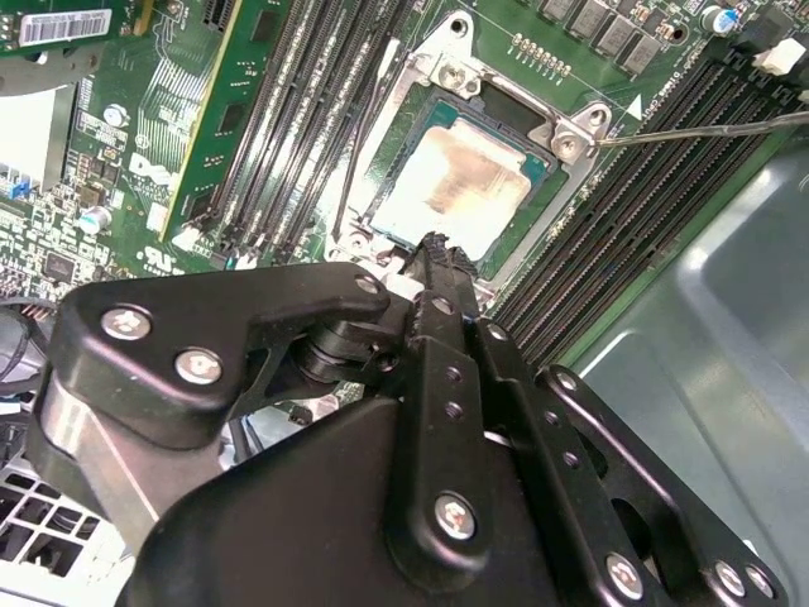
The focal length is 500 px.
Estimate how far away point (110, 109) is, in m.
0.176
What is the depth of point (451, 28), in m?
0.159
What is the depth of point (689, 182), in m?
0.179
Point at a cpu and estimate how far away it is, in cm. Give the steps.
Pixel: (450, 189)
Endpoints: (405, 163), (505, 225)
Size in pixels = √((505 − 405)² + (225 − 163)²) = 118 px
True size ≈ 4.3 cm
Depth = focal length × true size ÷ size in pixels = 500 × 4.3 ÷ 118 = 18.2 cm
